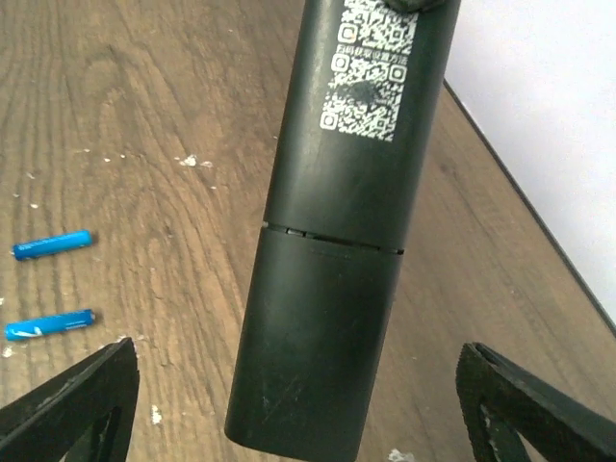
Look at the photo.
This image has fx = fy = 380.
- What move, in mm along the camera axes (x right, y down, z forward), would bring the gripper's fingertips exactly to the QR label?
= (15, -78, 1)
